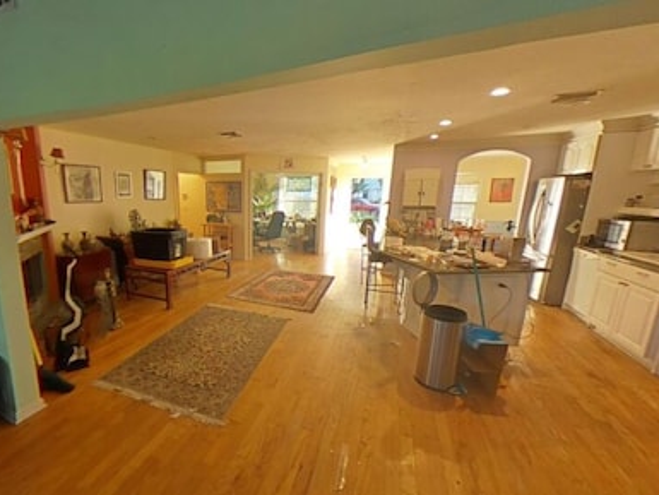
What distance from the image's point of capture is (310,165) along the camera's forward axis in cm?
668

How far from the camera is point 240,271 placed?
18.6ft

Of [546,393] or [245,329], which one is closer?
[546,393]

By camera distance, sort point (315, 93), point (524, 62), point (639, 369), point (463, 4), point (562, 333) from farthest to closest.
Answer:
1. point (562, 333)
2. point (639, 369)
3. point (315, 93)
4. point (524, 62)
5. point (463, 4)

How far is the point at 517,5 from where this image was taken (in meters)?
0.71

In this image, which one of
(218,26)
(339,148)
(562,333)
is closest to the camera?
(218,26)

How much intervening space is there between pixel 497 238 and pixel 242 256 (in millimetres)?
4838

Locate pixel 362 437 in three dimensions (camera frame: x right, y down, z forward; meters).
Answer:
(0.19, 1.21, 2.02)

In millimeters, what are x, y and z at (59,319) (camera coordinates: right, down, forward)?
(-2423, 639, 2668)

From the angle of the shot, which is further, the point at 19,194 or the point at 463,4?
the point at 19,194

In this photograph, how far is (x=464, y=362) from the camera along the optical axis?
2.62m

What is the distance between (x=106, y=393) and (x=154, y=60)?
2.34m

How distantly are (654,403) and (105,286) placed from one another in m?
4.89

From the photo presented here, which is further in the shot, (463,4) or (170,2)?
(170,2)

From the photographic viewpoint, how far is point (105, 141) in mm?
4448

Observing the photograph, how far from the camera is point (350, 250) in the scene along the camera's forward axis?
25.0ft

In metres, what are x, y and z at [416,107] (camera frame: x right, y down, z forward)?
(0.77, -1.29, 2.92)

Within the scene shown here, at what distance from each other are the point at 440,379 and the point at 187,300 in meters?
3.23

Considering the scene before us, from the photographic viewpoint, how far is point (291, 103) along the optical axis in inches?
109

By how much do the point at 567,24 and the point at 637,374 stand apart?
3.42 m

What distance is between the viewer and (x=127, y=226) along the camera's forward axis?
499 cm

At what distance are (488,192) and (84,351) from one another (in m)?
8.34

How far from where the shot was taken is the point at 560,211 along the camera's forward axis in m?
4.12
